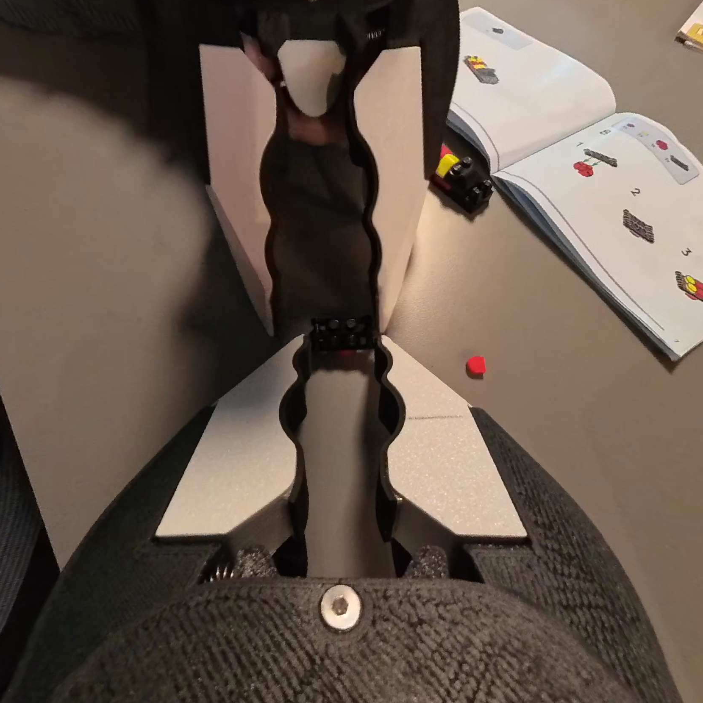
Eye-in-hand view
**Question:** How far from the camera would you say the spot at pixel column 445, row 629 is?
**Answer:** 46 millimeters, roughly.

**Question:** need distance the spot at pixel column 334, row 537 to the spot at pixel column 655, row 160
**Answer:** Roughly 265 millimeters in a straight line.

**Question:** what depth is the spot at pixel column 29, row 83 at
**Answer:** I'd say 220 millimeters.

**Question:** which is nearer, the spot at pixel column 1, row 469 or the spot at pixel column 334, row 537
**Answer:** The spot at pixel column 334, row 537, I think.

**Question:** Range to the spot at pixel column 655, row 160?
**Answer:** I'd estimate 205 millimeters.

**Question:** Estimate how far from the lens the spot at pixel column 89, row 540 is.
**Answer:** Its depth is about 60 millimeters.

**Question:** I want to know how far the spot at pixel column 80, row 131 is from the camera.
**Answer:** 206 millimeters.

